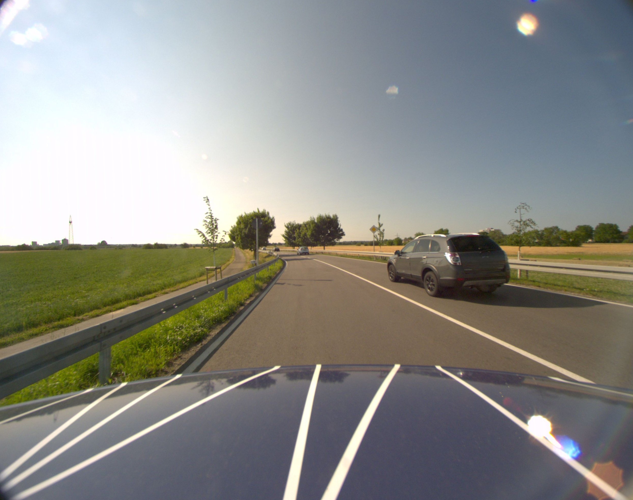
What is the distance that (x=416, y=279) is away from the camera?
720cm

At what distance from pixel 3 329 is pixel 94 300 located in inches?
187

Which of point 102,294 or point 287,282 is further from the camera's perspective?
point 102,294

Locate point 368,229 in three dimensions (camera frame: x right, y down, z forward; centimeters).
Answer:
(495, -195, 2197)

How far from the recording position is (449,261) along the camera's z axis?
18.6ft

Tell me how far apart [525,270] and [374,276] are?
757 centimetres

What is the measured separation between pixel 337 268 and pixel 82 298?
55.5ft

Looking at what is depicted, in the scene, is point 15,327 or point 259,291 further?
point 15,327

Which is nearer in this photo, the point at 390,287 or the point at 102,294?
the point at 390,287

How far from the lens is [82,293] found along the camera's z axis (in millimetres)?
15894

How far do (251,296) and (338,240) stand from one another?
42.4 m

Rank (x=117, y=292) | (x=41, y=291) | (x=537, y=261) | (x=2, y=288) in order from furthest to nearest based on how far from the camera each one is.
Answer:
(x=2, y=288), (x=41, y=291), (x=117, y=292), (x=537, y=261)

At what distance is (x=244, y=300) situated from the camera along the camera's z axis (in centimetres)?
725

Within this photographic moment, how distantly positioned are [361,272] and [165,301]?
13.0 meters

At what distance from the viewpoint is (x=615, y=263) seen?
3330cm

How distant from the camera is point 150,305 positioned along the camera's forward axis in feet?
47.5

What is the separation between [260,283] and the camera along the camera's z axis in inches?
412

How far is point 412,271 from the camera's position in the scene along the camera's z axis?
7463 mm

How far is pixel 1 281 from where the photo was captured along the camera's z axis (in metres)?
23.6

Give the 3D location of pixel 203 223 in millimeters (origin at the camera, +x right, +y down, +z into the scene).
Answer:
(-5960, -1388, 12343)

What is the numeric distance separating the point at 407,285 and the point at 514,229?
750 cm

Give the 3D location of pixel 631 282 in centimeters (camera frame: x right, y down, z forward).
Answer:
(727, 75, 529)

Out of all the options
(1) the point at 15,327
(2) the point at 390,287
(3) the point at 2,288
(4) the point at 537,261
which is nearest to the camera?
(4) the point at 537,261
